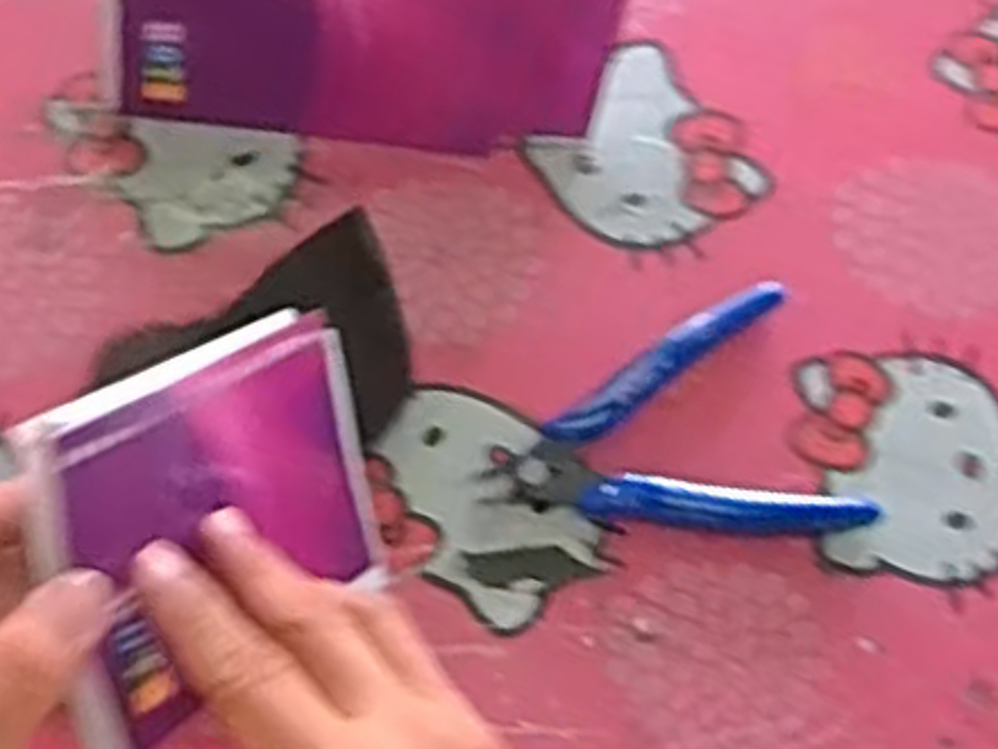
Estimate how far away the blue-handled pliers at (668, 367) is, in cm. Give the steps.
Edges: (528, 503), (875, 503)
Real size across the line of sight ≈ 11.1 cm
Size in pixels = 875 - 528 = 347 px
Focal length ≈ 1420 px
Distance from the camera = focal length · real size / size in pixels = 1420 · 11.1 / 347 = 45.4 cm
